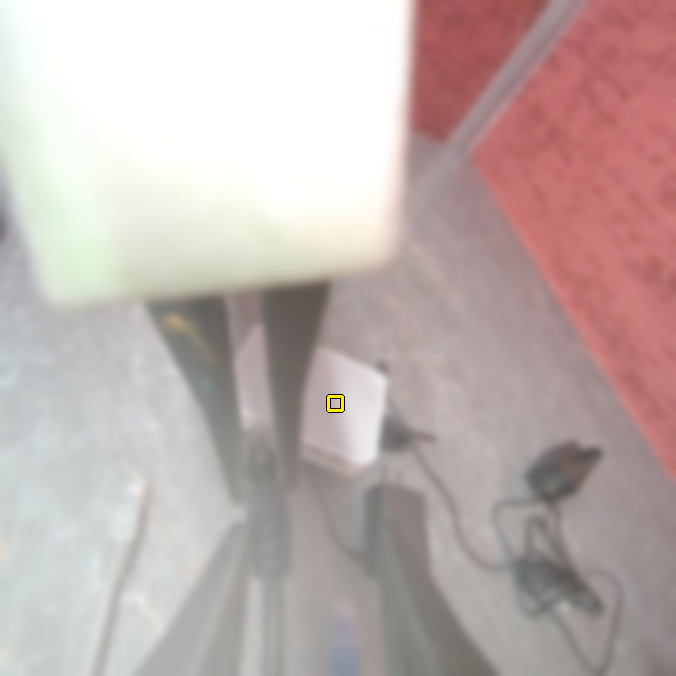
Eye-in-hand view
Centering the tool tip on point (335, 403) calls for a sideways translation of 2.2cm right.
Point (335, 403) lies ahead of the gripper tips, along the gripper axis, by 14.4cm.
